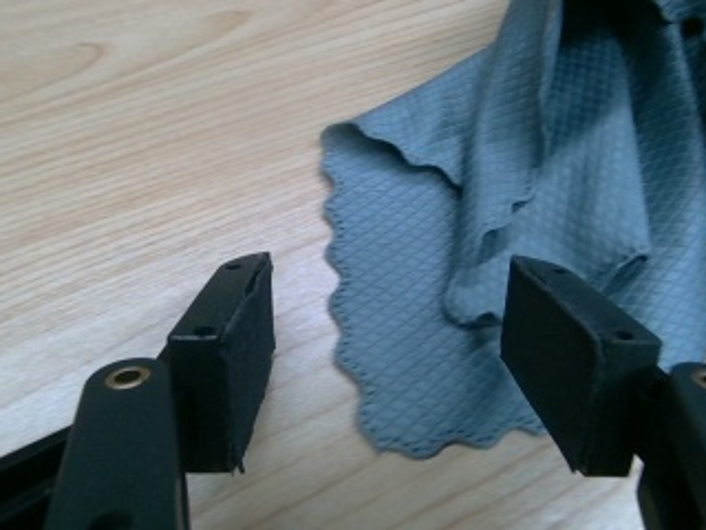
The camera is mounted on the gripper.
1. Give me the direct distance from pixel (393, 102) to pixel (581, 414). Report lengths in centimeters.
10.7 cm
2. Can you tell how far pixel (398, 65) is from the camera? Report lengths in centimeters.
16.3 cm
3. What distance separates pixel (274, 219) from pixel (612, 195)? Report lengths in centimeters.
8.8 cm
